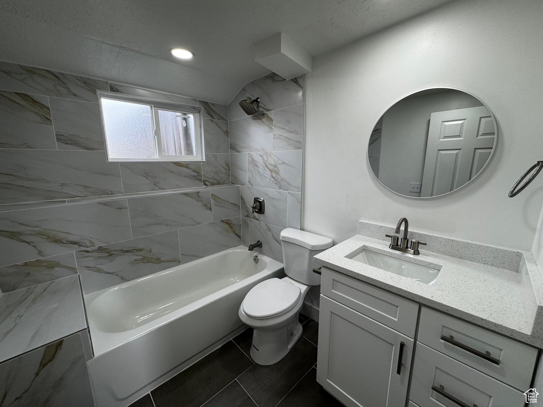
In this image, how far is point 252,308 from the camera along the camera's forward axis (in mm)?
1468

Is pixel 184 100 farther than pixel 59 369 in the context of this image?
Yes

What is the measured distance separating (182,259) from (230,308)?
0.80 m

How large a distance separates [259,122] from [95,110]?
139cm

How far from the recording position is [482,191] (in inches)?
43.2

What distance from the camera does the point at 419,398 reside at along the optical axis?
0.91 m

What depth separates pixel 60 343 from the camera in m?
1.04

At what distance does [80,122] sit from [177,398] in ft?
6.95

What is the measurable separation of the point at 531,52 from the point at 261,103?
1712 mm

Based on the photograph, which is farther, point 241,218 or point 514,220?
point 241,218

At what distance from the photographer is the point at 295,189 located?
1.94m

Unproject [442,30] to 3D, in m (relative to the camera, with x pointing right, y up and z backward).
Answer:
(0.92, 0.93, -1.13)

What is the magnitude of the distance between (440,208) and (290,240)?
1040mm

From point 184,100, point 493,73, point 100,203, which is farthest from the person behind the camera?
point 184,100

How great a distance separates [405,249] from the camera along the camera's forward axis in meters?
1.27

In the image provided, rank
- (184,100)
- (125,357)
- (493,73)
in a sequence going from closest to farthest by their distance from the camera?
(493,73) < (125,357) < (184,100)

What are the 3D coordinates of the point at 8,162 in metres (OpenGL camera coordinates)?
(-1.82, 0.29, -1.46)

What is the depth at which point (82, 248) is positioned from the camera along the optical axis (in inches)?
64.7

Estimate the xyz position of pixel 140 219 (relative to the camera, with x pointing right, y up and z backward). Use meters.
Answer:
(-1.17, -0.14, -1.89)

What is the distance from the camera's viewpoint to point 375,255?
1.35 meters

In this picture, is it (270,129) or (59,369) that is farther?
(270,129)

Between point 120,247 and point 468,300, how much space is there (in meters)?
2.29

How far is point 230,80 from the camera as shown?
2.07m
